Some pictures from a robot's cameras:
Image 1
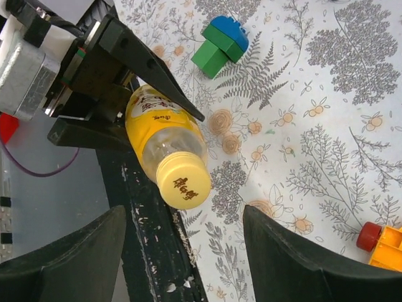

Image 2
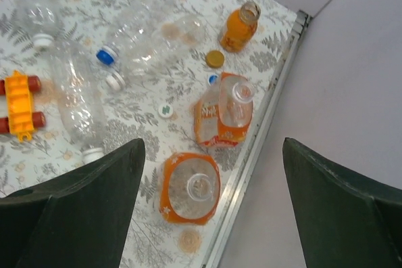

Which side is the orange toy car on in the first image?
right
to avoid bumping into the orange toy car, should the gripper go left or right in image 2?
right
